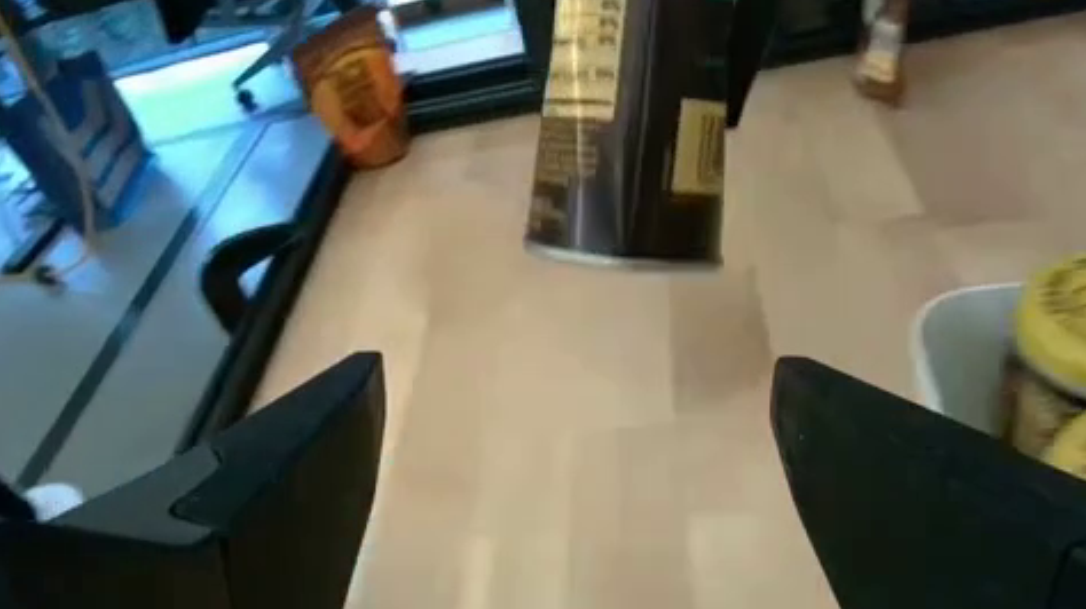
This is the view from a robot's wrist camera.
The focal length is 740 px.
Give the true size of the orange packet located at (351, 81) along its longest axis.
11.1 centimetres end to end.
